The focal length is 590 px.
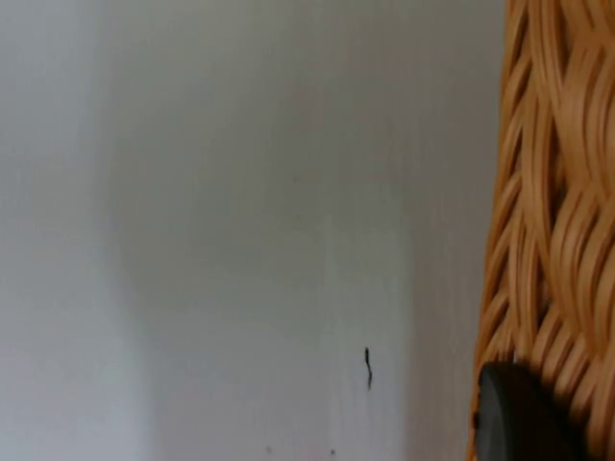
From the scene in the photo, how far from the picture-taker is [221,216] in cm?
15.0

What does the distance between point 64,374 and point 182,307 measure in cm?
3.0

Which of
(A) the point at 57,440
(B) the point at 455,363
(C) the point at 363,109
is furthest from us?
(B) the point at 455,363

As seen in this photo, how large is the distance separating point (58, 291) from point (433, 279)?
3.95 inches

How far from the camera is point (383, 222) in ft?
0.548

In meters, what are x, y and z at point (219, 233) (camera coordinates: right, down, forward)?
(-0.023, -0.002, 0.150)

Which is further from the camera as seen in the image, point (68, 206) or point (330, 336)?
point (330, 336)

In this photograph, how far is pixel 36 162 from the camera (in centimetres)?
12.9

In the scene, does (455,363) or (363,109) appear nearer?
(363,109)

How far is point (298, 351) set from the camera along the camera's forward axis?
6.53 inches

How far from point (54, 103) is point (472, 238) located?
0.113m

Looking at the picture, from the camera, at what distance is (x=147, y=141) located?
139 millimetres

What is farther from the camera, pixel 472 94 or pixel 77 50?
pixel 472 94

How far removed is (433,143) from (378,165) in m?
0.017

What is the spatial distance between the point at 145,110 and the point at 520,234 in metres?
0.088

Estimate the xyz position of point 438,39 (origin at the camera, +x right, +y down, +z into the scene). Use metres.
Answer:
(0.034, -0.054, 0.159)

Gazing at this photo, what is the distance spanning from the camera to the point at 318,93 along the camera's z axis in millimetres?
156

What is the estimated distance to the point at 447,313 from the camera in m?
0.175

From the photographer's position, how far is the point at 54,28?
5.00 inches

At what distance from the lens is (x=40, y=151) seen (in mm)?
129

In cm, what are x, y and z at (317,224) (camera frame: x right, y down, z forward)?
(0.2, -0.5, 16.2)

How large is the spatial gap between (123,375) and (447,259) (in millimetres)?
93

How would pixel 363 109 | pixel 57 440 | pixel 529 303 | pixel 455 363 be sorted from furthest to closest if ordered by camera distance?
pixel 455 363, pixel 363 109, pixel 57 440, pixel 529 303
